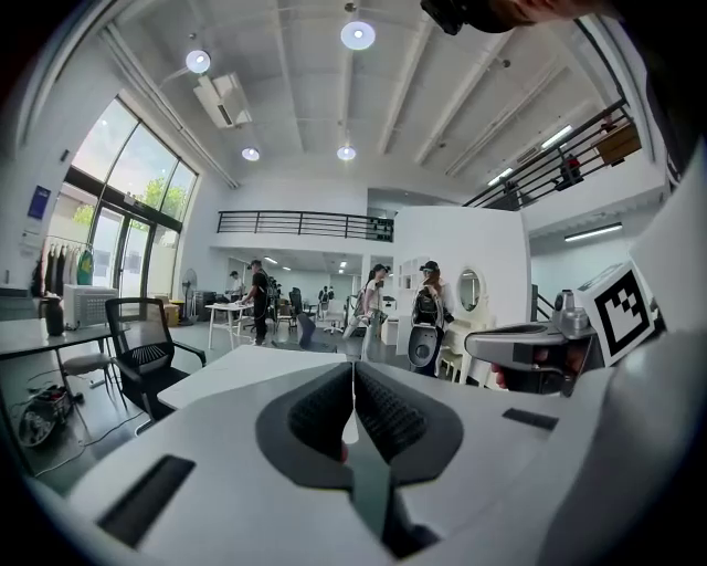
Query: How far away does the surface at column 323, row 163 sit from the point where this was shot (m)?
Result: 5.67
Query: How far away does the table at column 227, row 375 sit from the point where this was shot (m)?
Result: 0.62
Query: How far away does the surface at column 447, row 137 sit from the point where this was shot (m)?
Result: 4.23
Query: How far away does the surface at column 474, row 144 sit from the point where this was shot (m)?
Result: 4.02
Query: How far away does the surface at column 337, row 250 sit from the point where this was shot (m)?
Result: 5.55
Query: How far away does the surface at column 250, row 230 sit from the point where this was shot (m)?
Result: 5.32
